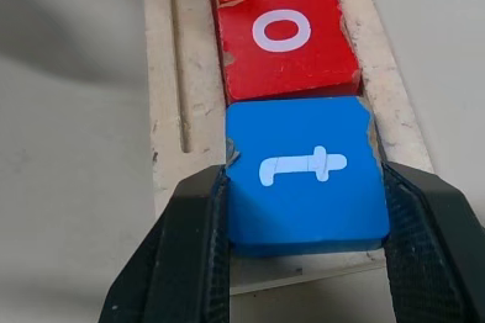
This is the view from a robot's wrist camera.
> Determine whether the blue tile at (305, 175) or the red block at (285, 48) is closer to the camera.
Pretty sure it's the blue tile.
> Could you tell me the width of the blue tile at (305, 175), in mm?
That'd be about 28 mm.
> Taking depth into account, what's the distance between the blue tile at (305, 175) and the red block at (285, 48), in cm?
Around 3.5 cm, point to point.
